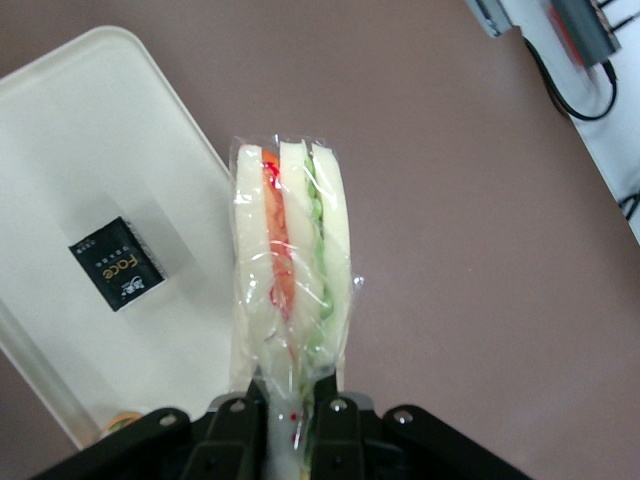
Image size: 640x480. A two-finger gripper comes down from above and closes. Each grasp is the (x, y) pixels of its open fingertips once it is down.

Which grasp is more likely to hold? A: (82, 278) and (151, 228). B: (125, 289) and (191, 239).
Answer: A

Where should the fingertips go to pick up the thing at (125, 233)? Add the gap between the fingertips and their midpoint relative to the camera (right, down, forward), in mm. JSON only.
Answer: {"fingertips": [[90, 285], [158, 241]], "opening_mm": 76, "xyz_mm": [-195, 22, 374]}

